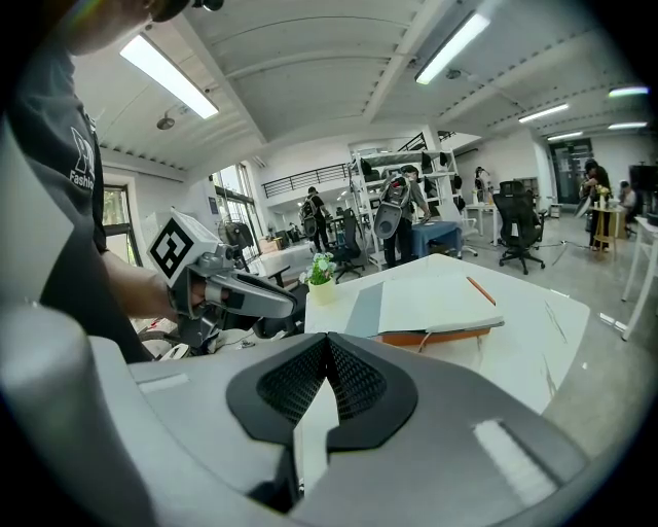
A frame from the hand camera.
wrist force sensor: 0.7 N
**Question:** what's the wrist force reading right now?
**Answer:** The wrist force sensor reads 0.7 N.

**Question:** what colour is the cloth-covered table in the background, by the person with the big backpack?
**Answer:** It's blue.

**Question:** Tell me which of the point at x=342, y=123 and the point at x=239, y=276 is more distant from the lens.
**Answer:** the point at x=342, y=123

**Question:** Checking: how far is the point at x=463, y=338 from my camera right now? Roughly is fine.
**Answer:** 10 inches

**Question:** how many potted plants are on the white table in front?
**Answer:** There is one potted plant on the table.

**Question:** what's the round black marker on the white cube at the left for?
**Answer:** The black marker on the white cube is square, not round, and the photo doesn't show what it's for.

**Question:** which is deeper the point at x=407, y=240 or the notebook near x=437, y=304
**Answer:** the point at x=407, y=240

